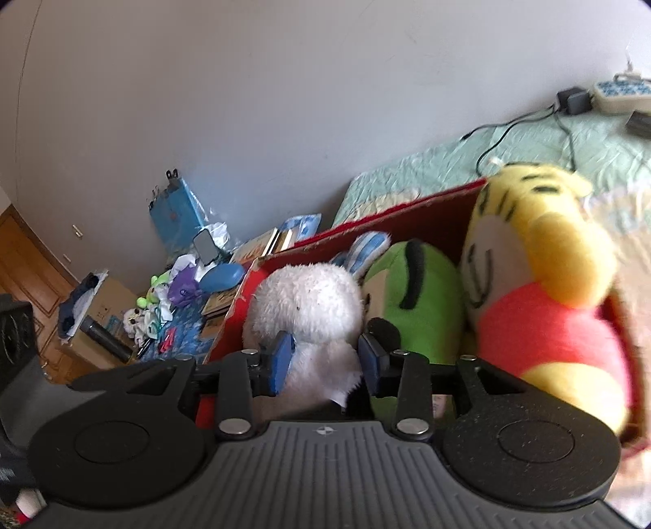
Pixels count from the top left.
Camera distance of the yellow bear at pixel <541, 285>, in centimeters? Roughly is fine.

11 centimeters

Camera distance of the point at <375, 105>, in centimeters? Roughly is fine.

54 centimeters

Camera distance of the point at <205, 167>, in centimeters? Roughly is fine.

75 centimeters

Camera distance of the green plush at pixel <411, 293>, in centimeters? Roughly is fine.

15 centimeters

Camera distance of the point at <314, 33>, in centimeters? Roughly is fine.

46 centimeters

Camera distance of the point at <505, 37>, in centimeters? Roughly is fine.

36 centimeters

